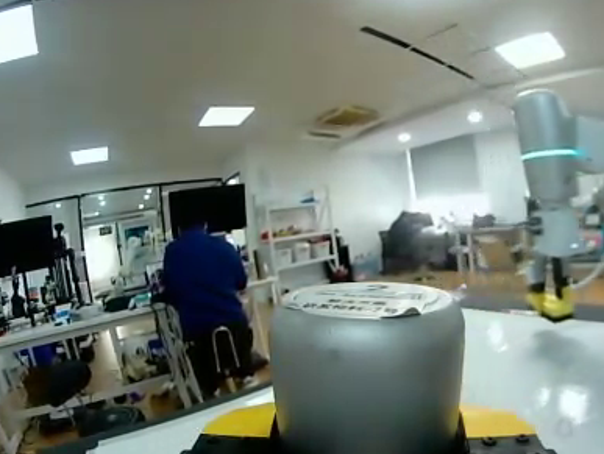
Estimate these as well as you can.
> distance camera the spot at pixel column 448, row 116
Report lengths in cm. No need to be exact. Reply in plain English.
The z-distance from the camera to the spot at pixel column 448, row 116 is 436 cm.
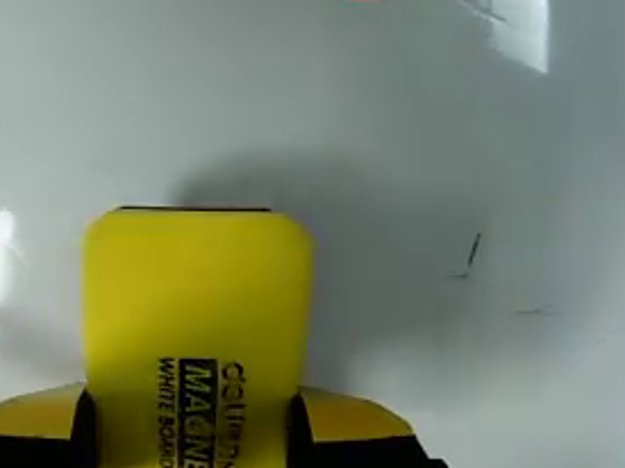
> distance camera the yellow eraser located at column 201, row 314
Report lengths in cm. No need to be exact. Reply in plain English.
The z-distance from the camera to the yellow eraser located at column 201, row 314 is 9 cm.
